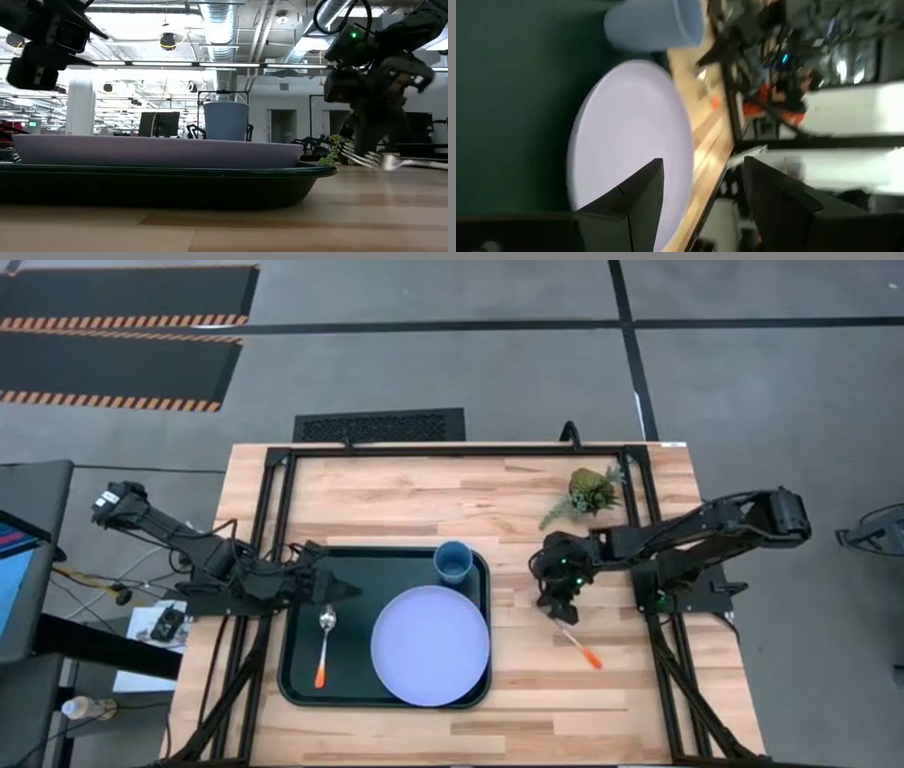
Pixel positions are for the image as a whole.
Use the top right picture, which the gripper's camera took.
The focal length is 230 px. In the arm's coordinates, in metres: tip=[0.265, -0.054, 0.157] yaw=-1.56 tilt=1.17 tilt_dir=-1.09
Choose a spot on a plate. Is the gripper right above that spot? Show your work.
Plate: at (624, 140)
Going straight down, the gripper lands at: (508, 160)
Gap right in the image: about 0.129 m
Gap up in the image: about 0.020 m
Image right, in the arm's axes = (cos(yaw), sin(yaw)) = (cos(-1.56), sin(-1.56)) = (0.011, -1.000)
Image up, in the arm's axes = (-sin(yaw), cos(yaw)) = (1.000, 0.011)
Move = gap right * image right + gap up * image up = 0.129 * (0.011, -1.000) + 0.020 * (1.000, 0.011) = (0.021, -0.129) m
Goal = tip + move = (0.265, -0.054) + (0.021, -0.129) = (0.286, -0.183) m
Length of the move = sqrt(0.021^2 + (-0.129)^2) = 0.131 m
Lined up (within 0.02 m)? 0.131 >= 0.02, so no
